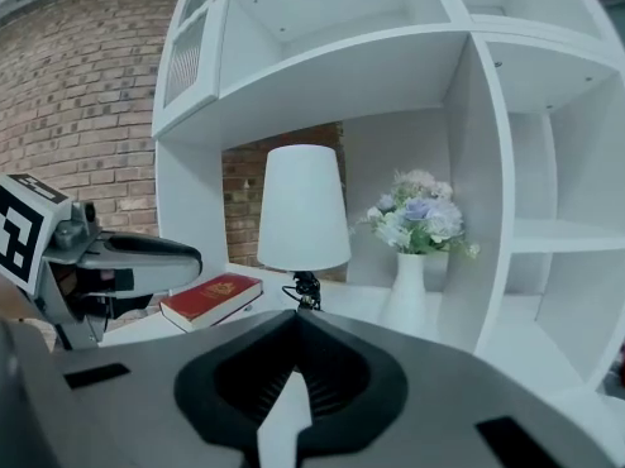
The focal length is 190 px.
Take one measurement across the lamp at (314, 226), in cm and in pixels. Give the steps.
Actual size ≈ 12.4 cm
Edge pixels: (261, 222), (347, 230)
Size in the image = √((347 - 261)² + (230 - 222)²) = 86 px
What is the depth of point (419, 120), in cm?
68.4
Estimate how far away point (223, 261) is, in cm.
65.5
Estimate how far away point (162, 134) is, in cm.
42.0
